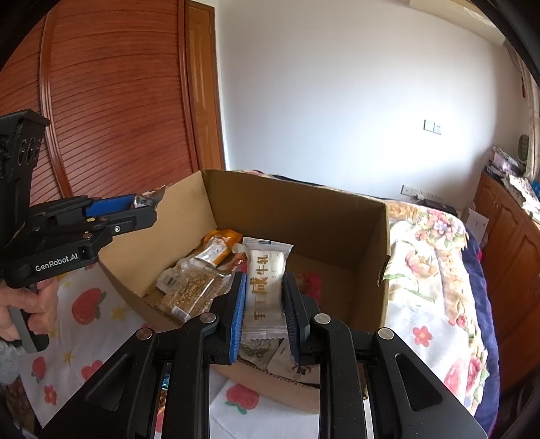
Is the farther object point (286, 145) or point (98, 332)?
point (286, 145)

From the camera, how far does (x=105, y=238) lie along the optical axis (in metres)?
0.111

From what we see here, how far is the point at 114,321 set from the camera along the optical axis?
0.713 feet

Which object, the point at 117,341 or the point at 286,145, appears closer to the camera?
the point at 117,341

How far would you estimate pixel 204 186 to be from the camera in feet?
1.185

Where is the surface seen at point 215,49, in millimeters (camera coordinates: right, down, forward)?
(-507, -1630, 1479)

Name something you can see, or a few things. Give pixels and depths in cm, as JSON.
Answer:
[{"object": "wooden wardrobe", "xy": [115, 100], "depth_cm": 55.3}, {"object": "open cardboard box", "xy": [303, 209], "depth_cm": 30.0}, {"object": "white snack packet", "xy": [266, 281], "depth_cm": 11.1}]

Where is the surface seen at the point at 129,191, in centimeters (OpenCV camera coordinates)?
(-59.3, -12.0, 74.3)

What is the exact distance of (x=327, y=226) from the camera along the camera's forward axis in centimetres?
29.5

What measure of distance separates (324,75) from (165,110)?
4.129 feet

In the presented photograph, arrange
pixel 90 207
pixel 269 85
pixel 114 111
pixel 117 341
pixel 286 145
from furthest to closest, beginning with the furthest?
pixel 286 145 → pixel 269 85 → pixel 114 111 → pixel 117 341 → pixel 90 207

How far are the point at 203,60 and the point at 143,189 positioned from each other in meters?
1.451

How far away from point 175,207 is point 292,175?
177.0 centimetres

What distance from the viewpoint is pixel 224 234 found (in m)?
0.368

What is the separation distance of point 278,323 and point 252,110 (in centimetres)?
201.1

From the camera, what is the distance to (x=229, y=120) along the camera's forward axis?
1941mm

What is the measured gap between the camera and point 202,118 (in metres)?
1.692

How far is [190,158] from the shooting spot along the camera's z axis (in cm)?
104.0
